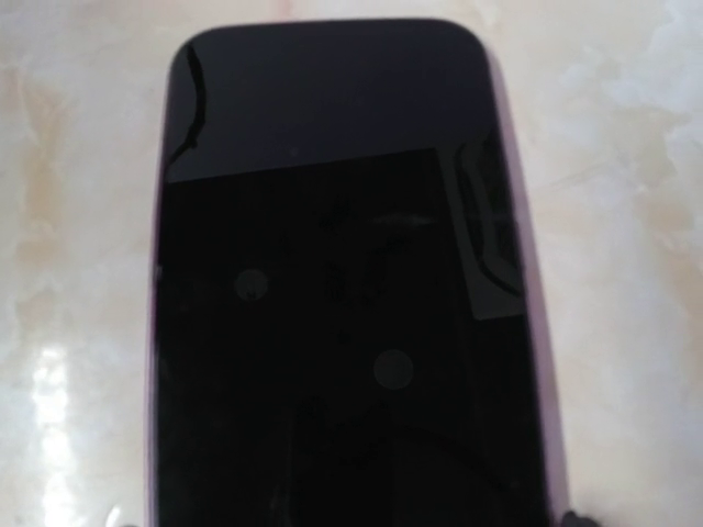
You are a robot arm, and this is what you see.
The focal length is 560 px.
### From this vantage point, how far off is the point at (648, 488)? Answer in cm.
Roughly 9.7 cm.

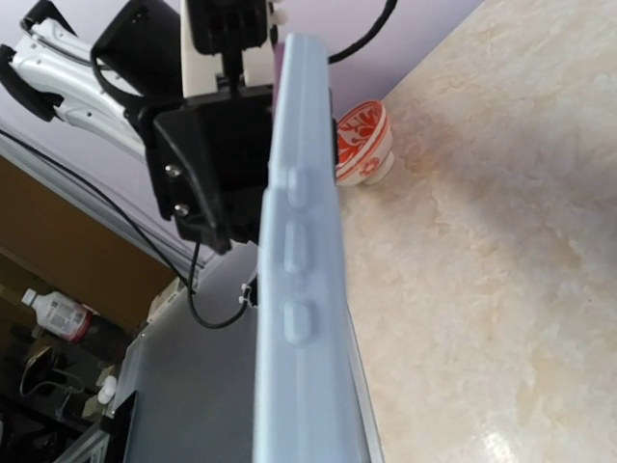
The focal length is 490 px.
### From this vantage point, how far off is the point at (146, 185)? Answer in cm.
Roughly 78.4 cm.

